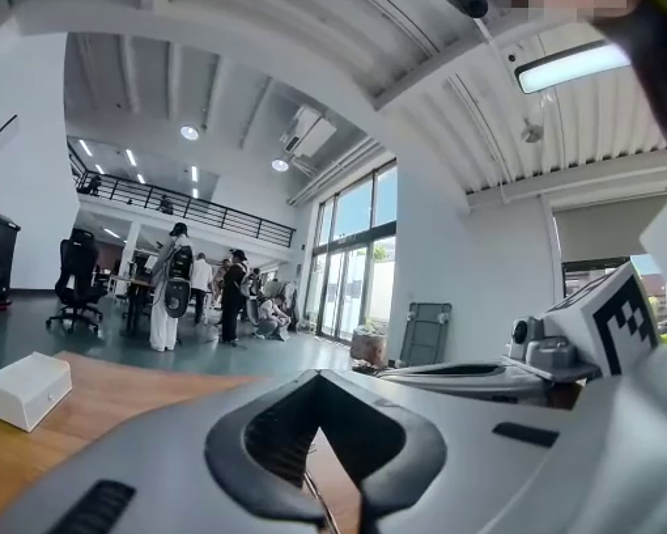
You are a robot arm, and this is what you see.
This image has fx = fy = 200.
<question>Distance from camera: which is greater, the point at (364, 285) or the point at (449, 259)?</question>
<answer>the point at (364, 285)</answer>
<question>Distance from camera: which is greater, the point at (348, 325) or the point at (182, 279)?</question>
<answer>the point at (348, 325)</answer>
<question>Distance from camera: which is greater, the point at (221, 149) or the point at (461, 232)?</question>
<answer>the point at (221, 149)</answer>
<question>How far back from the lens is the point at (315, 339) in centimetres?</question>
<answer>466 centimetres</answer>
